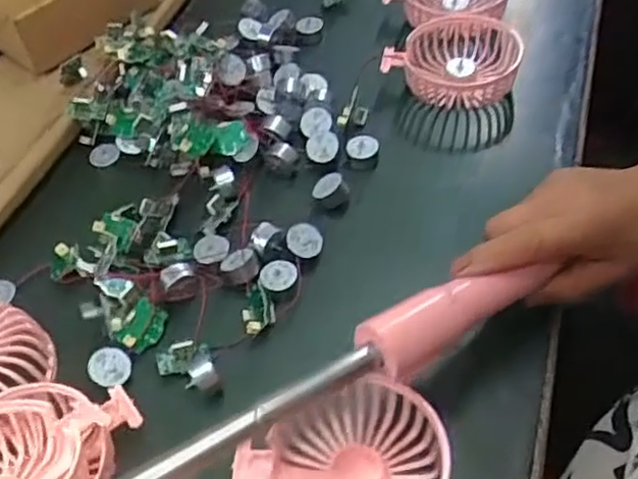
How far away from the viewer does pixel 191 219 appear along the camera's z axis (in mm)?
518

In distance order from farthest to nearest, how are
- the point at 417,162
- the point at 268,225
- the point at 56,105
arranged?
1. the point at 56,105
2. the point at 417,162
3. the point at 268,225

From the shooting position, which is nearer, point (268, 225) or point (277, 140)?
point (268, 225)

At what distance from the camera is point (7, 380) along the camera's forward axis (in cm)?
38.7

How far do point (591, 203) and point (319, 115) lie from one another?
0.219m

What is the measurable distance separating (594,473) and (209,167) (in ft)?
1.072

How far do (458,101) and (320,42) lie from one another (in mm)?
140

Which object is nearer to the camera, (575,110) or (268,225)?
(268,225)

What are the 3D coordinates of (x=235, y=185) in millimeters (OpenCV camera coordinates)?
(-59, -38, 480)

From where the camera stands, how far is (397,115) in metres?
0.528

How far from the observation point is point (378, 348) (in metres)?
0.332

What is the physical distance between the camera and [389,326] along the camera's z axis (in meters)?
0.334

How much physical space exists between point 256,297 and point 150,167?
162 mm

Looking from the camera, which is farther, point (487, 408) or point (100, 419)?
point (487, 408)

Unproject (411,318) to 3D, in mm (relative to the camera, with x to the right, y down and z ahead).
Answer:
(46, 39, 339)

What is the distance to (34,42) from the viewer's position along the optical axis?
553 mm

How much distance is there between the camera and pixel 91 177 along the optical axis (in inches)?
20.48

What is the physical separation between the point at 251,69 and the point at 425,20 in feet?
0.476

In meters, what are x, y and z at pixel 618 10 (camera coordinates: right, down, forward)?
(0.327, -0.250, 0.749)

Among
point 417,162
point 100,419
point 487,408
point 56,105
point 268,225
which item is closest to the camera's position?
point 100,419

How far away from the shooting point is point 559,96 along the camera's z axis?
51.7cm

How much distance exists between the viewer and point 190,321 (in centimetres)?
43.9

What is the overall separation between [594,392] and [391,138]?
317 millimetres
